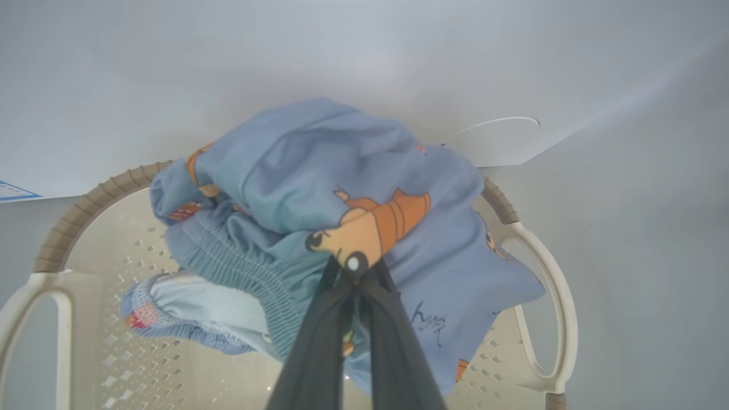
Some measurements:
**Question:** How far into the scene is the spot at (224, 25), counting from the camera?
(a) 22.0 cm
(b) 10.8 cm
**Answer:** b

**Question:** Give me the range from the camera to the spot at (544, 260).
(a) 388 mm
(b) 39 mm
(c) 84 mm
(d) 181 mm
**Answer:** d

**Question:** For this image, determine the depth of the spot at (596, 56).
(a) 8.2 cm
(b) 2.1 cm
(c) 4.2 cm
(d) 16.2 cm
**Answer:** d

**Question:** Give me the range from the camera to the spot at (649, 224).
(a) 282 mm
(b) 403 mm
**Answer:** b

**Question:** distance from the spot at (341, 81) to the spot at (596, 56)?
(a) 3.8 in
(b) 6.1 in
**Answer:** b

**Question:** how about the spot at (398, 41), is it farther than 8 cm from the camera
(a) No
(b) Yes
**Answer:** b

